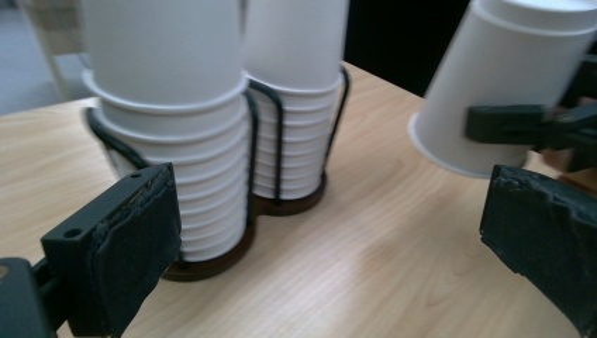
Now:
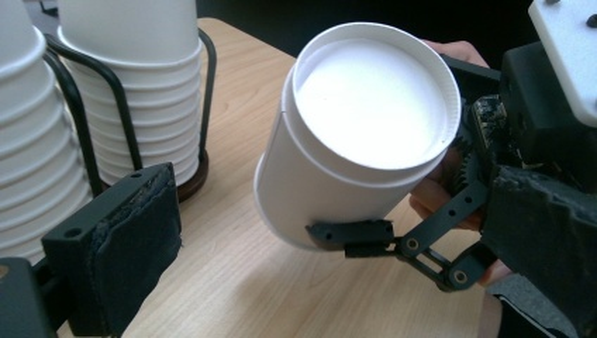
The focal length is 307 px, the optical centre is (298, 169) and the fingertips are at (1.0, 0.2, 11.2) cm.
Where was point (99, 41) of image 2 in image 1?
[271, 72]
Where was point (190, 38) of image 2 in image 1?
[336, 70]
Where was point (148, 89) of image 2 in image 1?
[300, 111]
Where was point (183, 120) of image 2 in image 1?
[319, 139]
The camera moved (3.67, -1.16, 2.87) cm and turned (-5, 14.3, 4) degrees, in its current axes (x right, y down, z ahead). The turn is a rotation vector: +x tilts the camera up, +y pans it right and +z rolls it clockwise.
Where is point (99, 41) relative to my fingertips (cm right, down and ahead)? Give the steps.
Match in image 1: (271, 72)
Lens distortion: small
Corrected for the turn = (271, 72) rotated by (5, -14.3, -4) degrees = (179, 40)
Parallax in x = 179 - 99 = 80 px
Pixels from centre = 179 - 298 = -119 px
Depth = (focal length * move right - pixels from centre * move ahead) / parallax = (307 * 3.67 - (-119) * 2.87) / 80 = (1126.69 - (-341.53)) / 80 = 1468.22 / 80 = 18.4 cm
Right of the camera: about -12.1 cm
Down from the camera: about -7.8 cm
From the fingertips = (right, down, depth) - fingertips = (-12.1, -7.8, 18.4) - (1.0, 0.2, 11.2) = (-13.1, -8.0, 7.2) cm
Would closing now pinch that exact spot? no
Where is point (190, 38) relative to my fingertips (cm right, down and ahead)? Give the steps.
Match in image 1: (336, 70)
Lens distortion: small
Corrected for the turn = (336, 70) rotated by (5, -14.3, -4) degrees = (251, 39)
Parallax in x = 251 - 190 = 61 px
Pixels from centre = 251 - 298 = -47 px
Depth = (focal length * move right - pixels from centre * move ahead) / parallax = (307 * 3.67 - (-47) * 2.87) / 61 = (1126.69 - (-134.89)) / 61 = 1261.58 / 61 = 20.7 cm
Right of the camera = (x - centre x) * depth / focal length = (190 - 298) * 20.7 / 307 = -7.3 cm
Down from the camera = (y - centre y) * depth / focal length = (38 - 169) * 20.7 / 307 = -8.8 cm
From the fingertips = (right, down, depth) - fingertips = (-7.3, -8.8, 20.7) - (1.0, 0.2, 11.2) = (-8.3, -9.0, 9.5) cm
Would closing now pinch that exact spot? no
